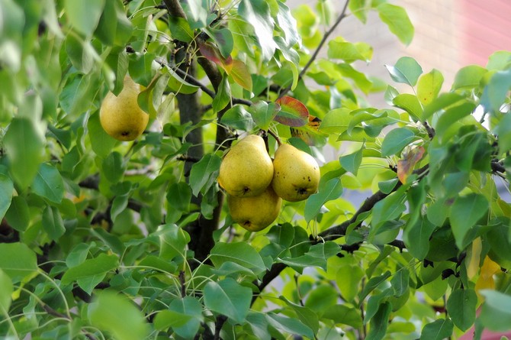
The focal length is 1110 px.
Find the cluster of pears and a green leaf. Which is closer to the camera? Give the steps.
Cluster of pears: pixel (265, 180), depth ≈ 149.5 cm
Green leaf: pixel (24, 150), depth ≈ 104.5 cm
Depths: 104.5 < 149.5
Closer: green leaf
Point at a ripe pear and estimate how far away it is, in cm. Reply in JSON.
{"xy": [123, 113], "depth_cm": 156.4}
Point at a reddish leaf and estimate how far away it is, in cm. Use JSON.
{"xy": [409, 163], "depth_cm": 135.0}
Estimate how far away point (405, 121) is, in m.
1.446
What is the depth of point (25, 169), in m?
1.047
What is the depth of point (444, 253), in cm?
142.0
